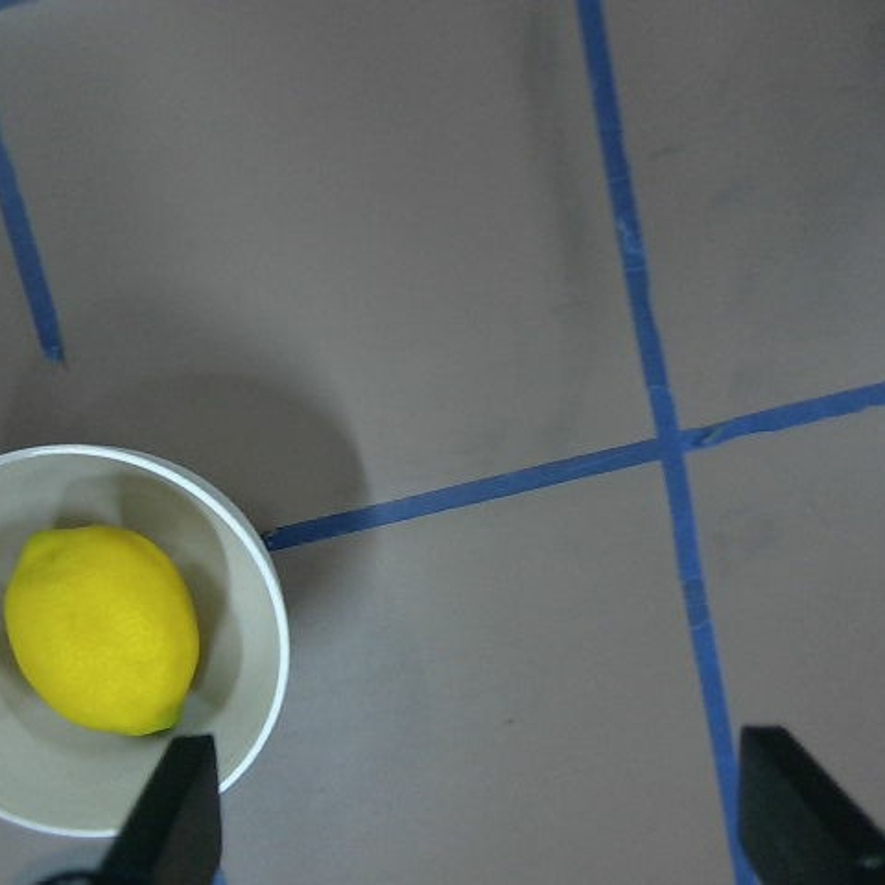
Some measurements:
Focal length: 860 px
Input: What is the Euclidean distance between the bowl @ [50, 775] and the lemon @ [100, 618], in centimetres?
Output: About 7.4 cm.
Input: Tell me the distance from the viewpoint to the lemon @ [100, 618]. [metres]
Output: The lemon @ [100, 618] sits about 0.323 m away.
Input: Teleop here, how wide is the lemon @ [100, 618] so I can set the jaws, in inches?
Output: 2.7 in or so.
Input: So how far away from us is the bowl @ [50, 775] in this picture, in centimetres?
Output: Close to 34.2 cm.
